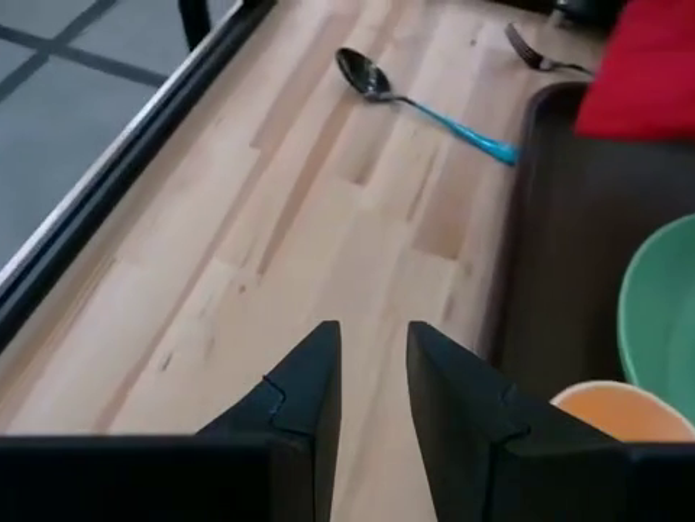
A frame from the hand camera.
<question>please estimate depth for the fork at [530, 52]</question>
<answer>about 51.1 cm</answer>
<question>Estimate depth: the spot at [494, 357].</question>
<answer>about 32.0 cm</answer>
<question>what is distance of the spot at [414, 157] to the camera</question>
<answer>about 43.2 cm</answer>
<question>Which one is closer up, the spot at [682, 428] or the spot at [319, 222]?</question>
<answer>the spot at [682, 428]</answer>
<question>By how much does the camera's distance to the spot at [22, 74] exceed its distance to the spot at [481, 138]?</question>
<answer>about 136.8 cm</answer>
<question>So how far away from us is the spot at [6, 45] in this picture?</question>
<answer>about 189.8 cm</answer>
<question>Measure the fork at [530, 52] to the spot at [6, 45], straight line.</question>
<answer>about 222.5 cm</answer>
